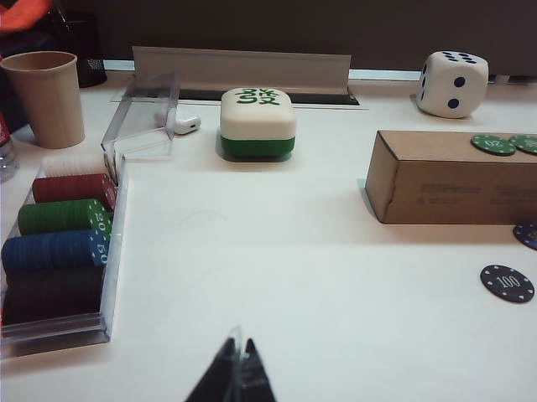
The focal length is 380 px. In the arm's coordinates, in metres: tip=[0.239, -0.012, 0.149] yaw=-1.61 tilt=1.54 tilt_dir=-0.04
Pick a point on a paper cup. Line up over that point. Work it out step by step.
Paper cup: at (44, 95)
Going straight down, the gripper lands: below the image
Offset right in the image ≈ -0.239 m
Offset up in the image ≈ 0.345 m
Image right, in the arm's axes = (cos(yaw), sin(yaw)) = (cos(-1.61), sin(-1.61)) = (-0.039, -0.999)
Image up, in the arm's axes = (-sin(yaw), cos(yaw)) = (0.999, -0.039)
Move = offset right × image right + offset up × image up = -0.239 × (-0.039, -0.999) + 0.345 × (0.999, -0.039) = (0.354, 0.225) m
Target = tip + move = (0.239, -0.012) + (0.354, 0.225) = (0.593, 0.213) m
Distance to move = √(0.354² + 0.225²) = 0.419 m
Already lined up (within 0.02 m)? 0.419 ≥ 0.02, so no
